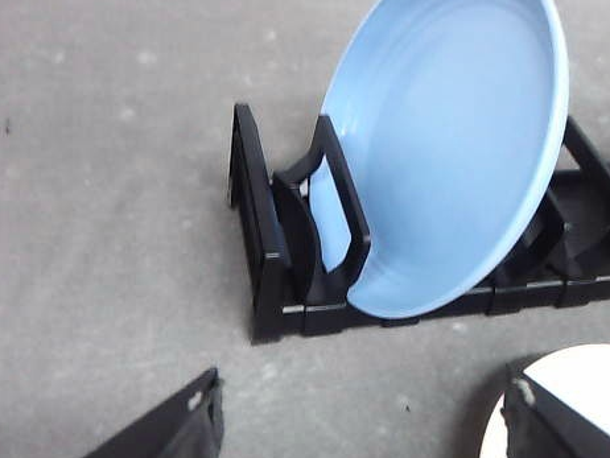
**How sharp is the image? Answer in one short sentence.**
The image is somewhat soft and grainy, but the main objects are still easy to make out.

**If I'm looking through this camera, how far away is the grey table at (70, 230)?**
About 384 mm from the camera.

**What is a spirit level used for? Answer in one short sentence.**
A spirit level is used to check whether a surface is perfectly horizontal or vertical.

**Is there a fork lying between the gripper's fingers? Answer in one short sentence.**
No, there is no fork between the gripper's fingers.

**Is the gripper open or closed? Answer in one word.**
Open

